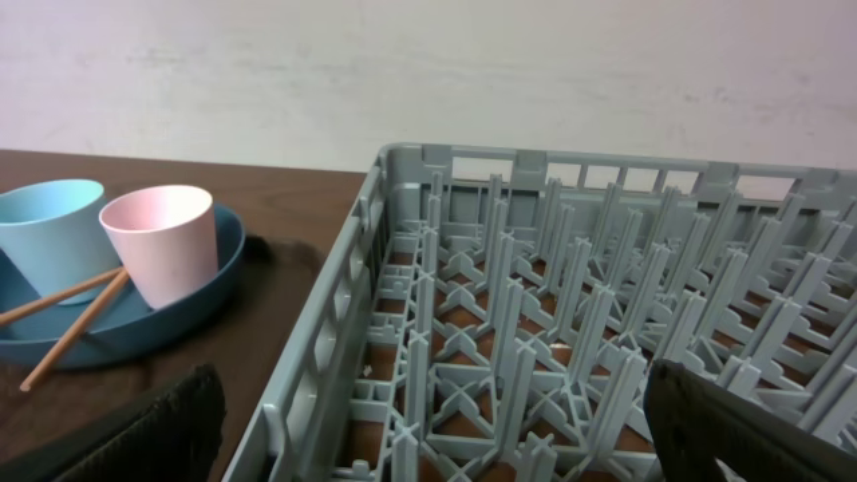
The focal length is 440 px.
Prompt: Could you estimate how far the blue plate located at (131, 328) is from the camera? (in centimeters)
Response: Approximately 27.8 centimeters.

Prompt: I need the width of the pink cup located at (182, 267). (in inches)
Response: My estimate is 2.7 inches.

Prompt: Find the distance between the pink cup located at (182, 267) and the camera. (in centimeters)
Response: Maybe 31.2 centimeters.

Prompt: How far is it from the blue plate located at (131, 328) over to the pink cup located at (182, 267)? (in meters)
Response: Somewhere around 0.053 meters.

